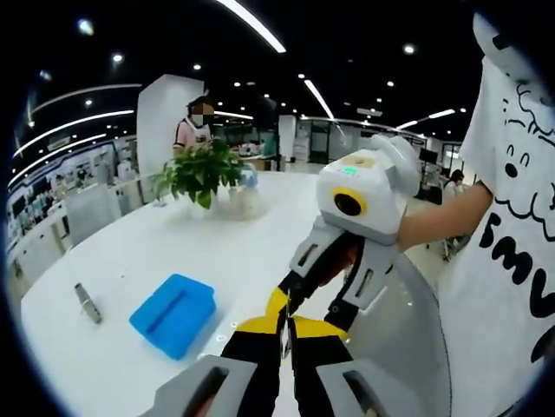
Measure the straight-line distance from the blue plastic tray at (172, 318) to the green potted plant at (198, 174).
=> The estimated distance from the green potted plant at (198, 174) to the blue plastic tray at (172, 318) is 48.0 cm.
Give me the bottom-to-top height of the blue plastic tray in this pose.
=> The blue plastic tray rises 4.9 cm from the table.
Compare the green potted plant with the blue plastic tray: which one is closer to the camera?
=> Weighing the green potted plant against the blue plastic tray for camera distance, the nearer is the blue plastic tray.
